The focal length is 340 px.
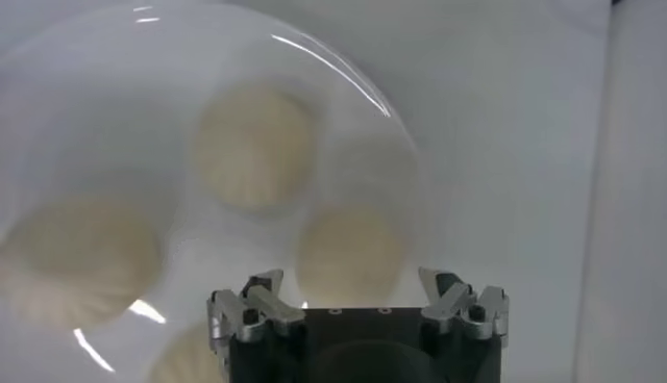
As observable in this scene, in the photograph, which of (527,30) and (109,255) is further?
(527,30)

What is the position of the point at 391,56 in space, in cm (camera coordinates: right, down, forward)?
(4.4, -11.2, 27.1)

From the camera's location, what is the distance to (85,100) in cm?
21.1

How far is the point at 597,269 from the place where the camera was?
1.084 ft

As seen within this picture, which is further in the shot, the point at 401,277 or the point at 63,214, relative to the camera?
the point at 401,277

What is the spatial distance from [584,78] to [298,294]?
33.0cm

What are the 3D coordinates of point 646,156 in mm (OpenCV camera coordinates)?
(279, -37, 305)

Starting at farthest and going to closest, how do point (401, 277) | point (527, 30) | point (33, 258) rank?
1. point (527, 30)
2. point (401, 277)
3. point (33, 258)

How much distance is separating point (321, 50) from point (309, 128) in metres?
0.057

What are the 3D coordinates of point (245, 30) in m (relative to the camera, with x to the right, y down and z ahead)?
(-0.058, -0.108, 0.220)

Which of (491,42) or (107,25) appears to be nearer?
(107,25)

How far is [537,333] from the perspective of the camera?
31.8 cm

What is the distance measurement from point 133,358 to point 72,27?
0.215 m

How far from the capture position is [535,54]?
0.308 m

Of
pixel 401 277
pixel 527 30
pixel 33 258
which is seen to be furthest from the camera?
pixel 527 30

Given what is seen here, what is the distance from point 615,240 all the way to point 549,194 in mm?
80

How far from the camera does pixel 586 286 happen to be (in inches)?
13.08

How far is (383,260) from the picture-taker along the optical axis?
0.867ft

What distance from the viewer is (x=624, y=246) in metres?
0.314

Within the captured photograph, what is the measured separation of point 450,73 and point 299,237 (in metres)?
0.184

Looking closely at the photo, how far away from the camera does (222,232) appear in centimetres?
23.7

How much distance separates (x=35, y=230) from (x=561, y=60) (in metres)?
0.433

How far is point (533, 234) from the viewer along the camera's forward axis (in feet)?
1.026
